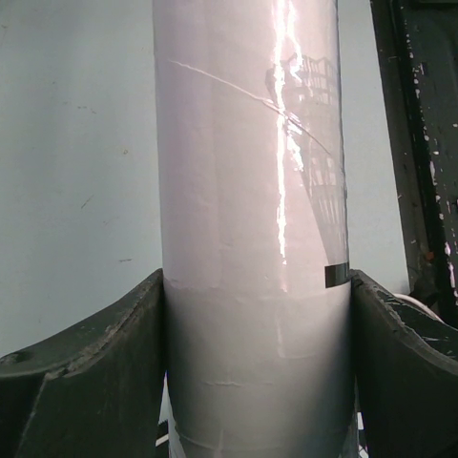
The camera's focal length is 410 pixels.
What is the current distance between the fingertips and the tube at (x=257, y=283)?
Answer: Approximately 43 millimeters.
